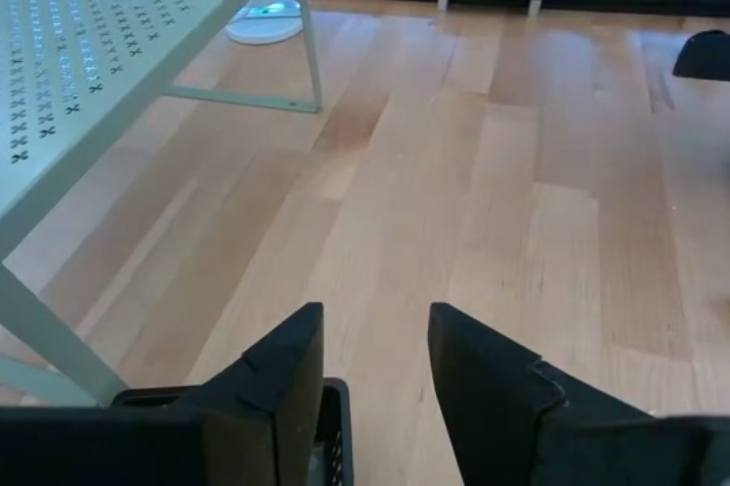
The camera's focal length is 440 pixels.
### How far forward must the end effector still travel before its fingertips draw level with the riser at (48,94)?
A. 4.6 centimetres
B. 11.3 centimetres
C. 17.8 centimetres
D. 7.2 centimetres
B

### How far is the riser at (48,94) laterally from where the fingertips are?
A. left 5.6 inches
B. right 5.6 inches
A

